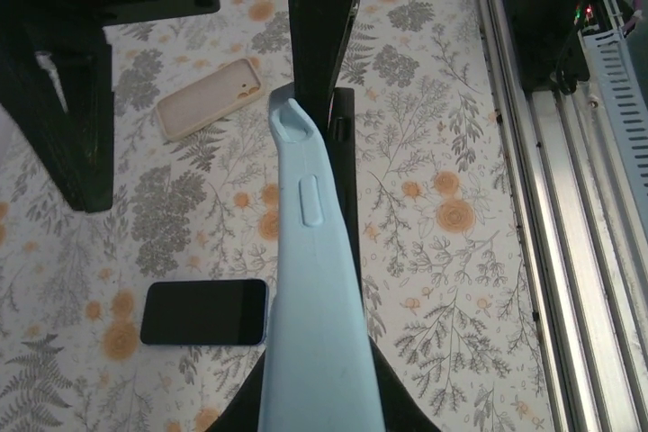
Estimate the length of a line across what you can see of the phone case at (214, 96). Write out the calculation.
Actual size ≈ 15.3 cm
Edge pixels: (161, 124), (257, 74)
Apparent size = √((257 - 161)² + (124 - 74)²) = 108 px
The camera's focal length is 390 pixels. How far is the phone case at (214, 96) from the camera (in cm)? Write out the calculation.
Distance = focal length × actual size / apparent size = 390 × 15.3 / 108 = 55.2 cm
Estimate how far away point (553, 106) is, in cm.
44.8
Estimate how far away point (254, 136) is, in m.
0.514
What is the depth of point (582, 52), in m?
0.454
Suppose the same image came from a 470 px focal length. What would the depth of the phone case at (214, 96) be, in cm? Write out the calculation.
Distance = focal length × actual size / apparent size = 470 × 15.3 / 108 = 66.6 cm
